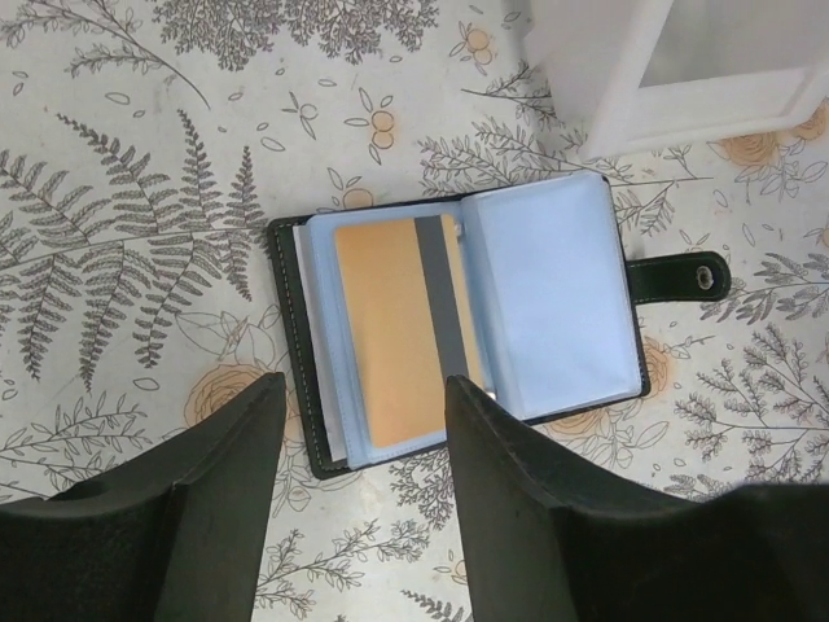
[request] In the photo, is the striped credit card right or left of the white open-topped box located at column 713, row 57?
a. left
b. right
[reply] a
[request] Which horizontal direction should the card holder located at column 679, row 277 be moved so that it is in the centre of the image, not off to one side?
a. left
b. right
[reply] a
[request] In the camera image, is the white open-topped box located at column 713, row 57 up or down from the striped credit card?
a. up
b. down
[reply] a
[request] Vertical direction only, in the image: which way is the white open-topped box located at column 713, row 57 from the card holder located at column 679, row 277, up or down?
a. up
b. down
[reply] a
